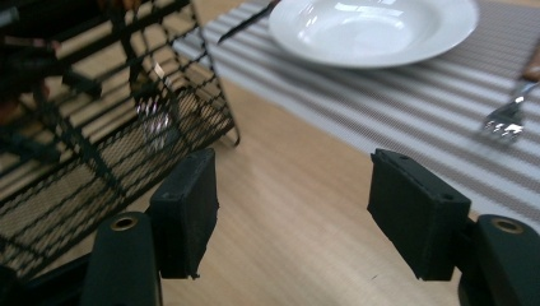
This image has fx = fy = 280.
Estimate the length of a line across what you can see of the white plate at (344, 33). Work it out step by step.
Real span ≈ 18.7 cm
Edge pixels: (271, 33), (469, 33)
Span in the image = 469 - 271 = 198 px
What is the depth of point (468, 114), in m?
0.23
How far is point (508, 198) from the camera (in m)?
0.18
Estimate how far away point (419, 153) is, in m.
0.22
